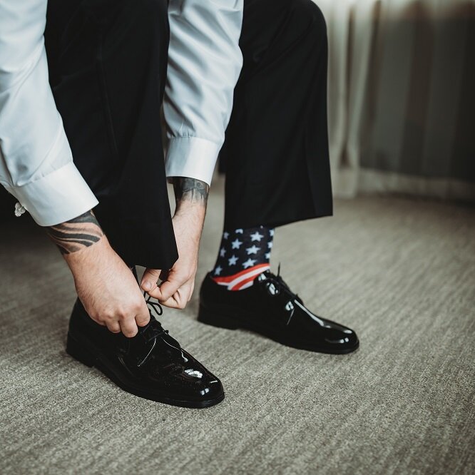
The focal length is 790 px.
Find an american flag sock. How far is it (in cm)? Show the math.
Position in the image: (242, 257)
Endpoints: (221, 284), (265, 226)
Size in pixels = √((265 - 221)² + (284 - 226)²) = 73 px
Actual size ≈ 12.7 cm
Depth = focal length × actual size / size in pixels = 790 × 12.7 / 73 = 137.4 cm
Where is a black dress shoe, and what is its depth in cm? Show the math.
Position in the image: (143, 361)
Endpoints: (69, 329), (223, 397)
Size in pixels = √((223 - 69)² + (397 - 329)²) = 168 px
Actual size ≈ 25.1 cm
Depth = focal length × actual size / size in pixels = 790 × 25.1 / 168 = 118.0 cm
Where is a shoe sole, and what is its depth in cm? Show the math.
Position in the image: (236, 325)
Endpoints: (197, 314), (354, 351)
Size in pixels = √((354 - 197)² + (351 - 314)²) = 161 px
Actual size ≈ 28.4 cm
Depth = focal length × actual size / size in pixels = 790 × 28.4 / 161 = 139.4 cm
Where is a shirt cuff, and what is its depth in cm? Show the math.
Position in the image: (55, 196)
Endpoints: (19, 201), (93, 192)
Size in pixels = √((93 - 19)² + (201 - 192)²) = 75 px
Actual size ≈ 10.2 cm
Depth = focal length × actual size / size in pixels = 790 × 10.2 / 75 = 107.4 cm
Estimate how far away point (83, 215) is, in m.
1.10
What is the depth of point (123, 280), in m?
1.11
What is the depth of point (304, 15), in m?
1.40
